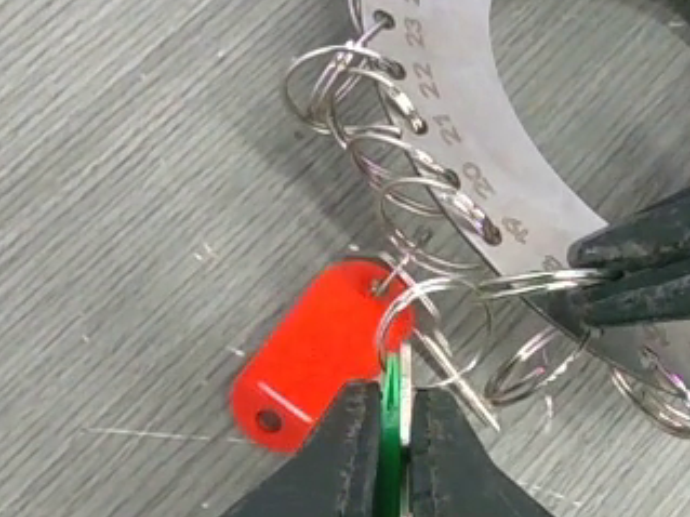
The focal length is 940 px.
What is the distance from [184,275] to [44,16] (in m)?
0.065

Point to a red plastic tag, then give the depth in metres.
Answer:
(312,358), 0.184 metres

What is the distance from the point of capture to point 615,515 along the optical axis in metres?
0.207

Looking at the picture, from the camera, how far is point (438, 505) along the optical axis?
0.092 meters

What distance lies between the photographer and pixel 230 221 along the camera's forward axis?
0.208 meters

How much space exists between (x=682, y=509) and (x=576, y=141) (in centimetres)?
9.0

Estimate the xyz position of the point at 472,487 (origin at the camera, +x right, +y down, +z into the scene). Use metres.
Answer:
(0.013, 0.024, 0.096)

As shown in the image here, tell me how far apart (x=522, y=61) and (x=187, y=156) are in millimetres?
82

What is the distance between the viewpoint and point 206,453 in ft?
0.653

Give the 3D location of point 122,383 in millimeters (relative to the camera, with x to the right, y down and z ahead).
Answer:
(-47, 27, 199)

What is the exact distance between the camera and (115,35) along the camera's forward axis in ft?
0.697

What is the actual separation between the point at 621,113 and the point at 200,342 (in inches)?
4.47

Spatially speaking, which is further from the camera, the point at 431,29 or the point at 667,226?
the point at 431,29

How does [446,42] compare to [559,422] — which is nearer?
[446,42]

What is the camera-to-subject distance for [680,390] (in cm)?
16.0

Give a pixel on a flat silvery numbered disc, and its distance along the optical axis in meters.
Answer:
[453,29], 0.176 meters

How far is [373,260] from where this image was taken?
0.681ft

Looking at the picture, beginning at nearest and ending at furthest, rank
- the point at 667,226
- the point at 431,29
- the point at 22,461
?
1. the point at 667,226
2. the point at 431,29
3. the point at 22,461

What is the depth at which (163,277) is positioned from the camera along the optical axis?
20.4 centimetres

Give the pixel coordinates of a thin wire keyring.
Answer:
[442,295]
